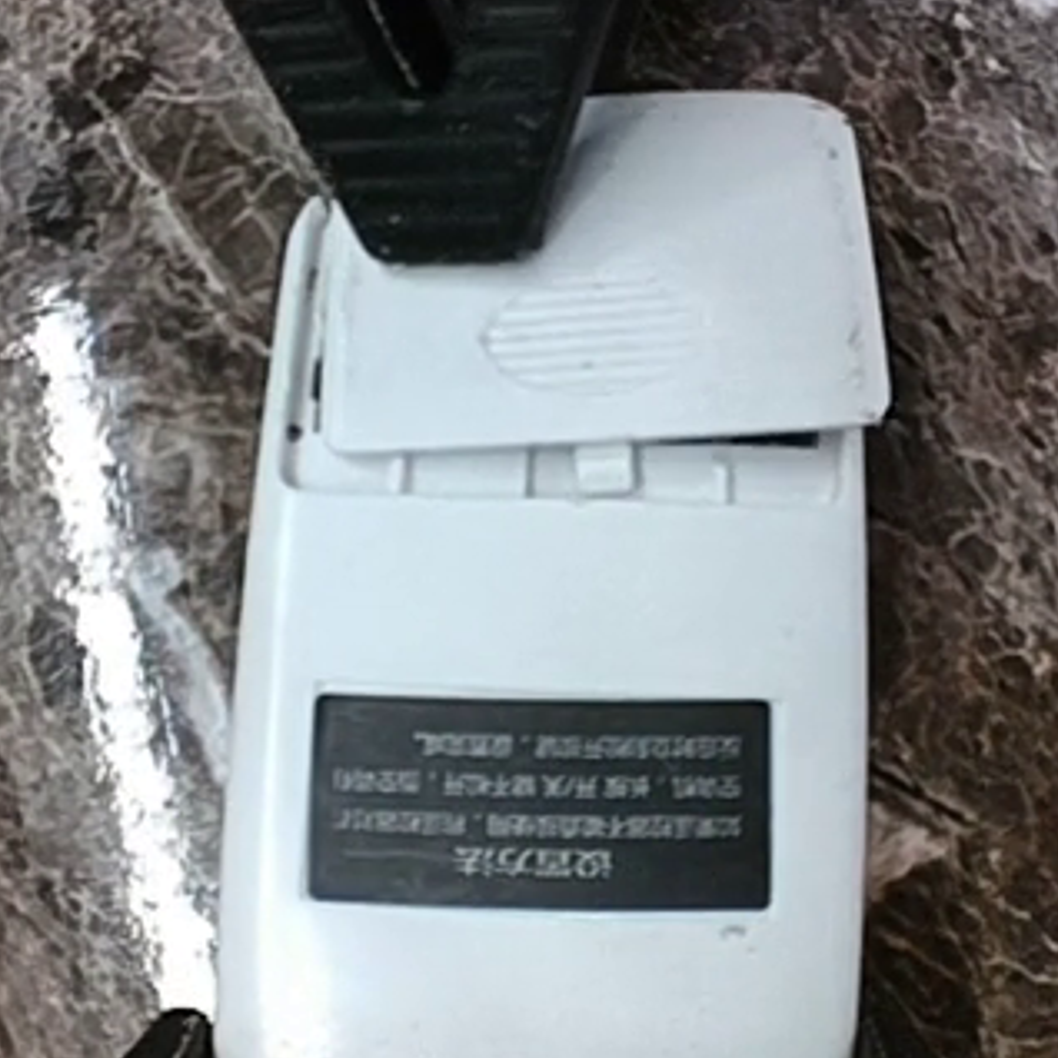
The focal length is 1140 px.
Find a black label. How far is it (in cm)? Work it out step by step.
Location: (454, 803)
Opposite edges: (314, 800), (770, 808)
Apparent span = sqrt((770 - 314)^2 + (808 - 800)^2) = 456 px
Physical span: about 3.6 cm
Depth = focal length * physical span / apparent span = 1140 * 3.6 / 456 = 9.0 cm
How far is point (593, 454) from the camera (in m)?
0.096
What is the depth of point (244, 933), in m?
0.086
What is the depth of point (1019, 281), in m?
0.121
